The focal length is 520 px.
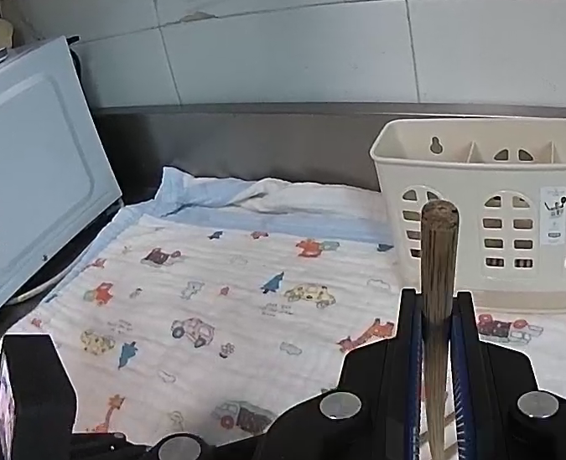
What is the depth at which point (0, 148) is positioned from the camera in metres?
0.553

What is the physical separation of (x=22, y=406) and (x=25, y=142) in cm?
46.4

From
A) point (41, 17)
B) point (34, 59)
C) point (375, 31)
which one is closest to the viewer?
point (375, 31)

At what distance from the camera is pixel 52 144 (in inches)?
24.18

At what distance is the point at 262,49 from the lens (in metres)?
0.551

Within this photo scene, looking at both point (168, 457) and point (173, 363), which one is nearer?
point (168, 457)

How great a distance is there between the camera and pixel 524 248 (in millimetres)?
345

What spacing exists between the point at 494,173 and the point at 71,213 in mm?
546

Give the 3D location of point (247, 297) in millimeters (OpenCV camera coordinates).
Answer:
(-35, 64, 493)

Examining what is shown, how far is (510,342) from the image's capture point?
0.359 m

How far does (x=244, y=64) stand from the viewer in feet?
1.893

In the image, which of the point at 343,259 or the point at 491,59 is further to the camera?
the point at 343,259

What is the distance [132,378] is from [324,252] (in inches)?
8.94

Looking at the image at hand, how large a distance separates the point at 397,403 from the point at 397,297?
14.49 inches

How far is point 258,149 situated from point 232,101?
7.1cm

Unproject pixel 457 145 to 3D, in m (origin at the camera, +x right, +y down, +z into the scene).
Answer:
(0.135, -0.066, 0.383)

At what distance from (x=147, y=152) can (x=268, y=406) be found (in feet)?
1.504

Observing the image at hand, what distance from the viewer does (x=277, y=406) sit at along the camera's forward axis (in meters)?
0.382

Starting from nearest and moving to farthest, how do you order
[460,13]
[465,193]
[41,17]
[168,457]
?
[168,457], [465,193], [460,13], [41,17]

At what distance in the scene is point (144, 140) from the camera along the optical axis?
0.716 metres

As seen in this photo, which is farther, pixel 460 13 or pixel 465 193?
pixel 460 13

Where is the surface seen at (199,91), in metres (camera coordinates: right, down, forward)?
(-0.111, -0.170, 0.638)

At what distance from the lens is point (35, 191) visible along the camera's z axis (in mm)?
606
